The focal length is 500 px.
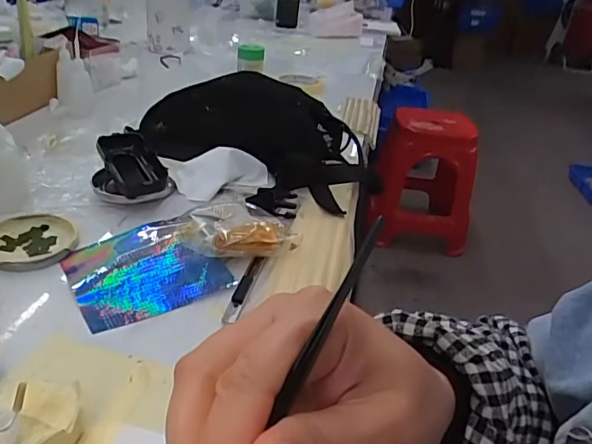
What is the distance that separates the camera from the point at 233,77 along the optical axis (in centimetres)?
66.9

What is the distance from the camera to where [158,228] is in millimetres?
467

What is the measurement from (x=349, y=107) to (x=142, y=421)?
2.282 feet

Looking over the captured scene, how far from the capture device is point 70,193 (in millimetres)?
526

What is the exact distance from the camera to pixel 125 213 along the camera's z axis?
1.661ft

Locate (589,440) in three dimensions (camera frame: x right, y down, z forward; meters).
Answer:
(0.136, 0.101, 0.243)

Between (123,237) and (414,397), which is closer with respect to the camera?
(414,397)

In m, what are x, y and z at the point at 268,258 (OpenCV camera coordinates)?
(-0.026, 0.034, 0.458)

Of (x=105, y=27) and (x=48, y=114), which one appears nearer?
(x=48, y=114)

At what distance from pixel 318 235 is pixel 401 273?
1.465 meters

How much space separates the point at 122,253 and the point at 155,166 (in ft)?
0.476

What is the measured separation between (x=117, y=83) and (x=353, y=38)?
2.872ft

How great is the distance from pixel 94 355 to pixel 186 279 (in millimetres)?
104

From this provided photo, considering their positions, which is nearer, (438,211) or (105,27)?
(105,27)

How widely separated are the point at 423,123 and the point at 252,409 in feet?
6.327

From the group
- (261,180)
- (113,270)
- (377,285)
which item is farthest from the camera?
(377,285)

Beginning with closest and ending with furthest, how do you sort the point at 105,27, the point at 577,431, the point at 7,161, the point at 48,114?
the point at 577,431
the point at 7,161
the point at 48,114
the point at 105,27

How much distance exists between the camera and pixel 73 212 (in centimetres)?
49.0

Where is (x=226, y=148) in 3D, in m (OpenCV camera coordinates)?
(-0.082, -0.086, 0.587)

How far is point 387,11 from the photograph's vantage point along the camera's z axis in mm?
2549

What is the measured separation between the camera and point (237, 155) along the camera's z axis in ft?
1.936

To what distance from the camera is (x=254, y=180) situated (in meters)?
0.608

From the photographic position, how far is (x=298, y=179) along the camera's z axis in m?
0.616
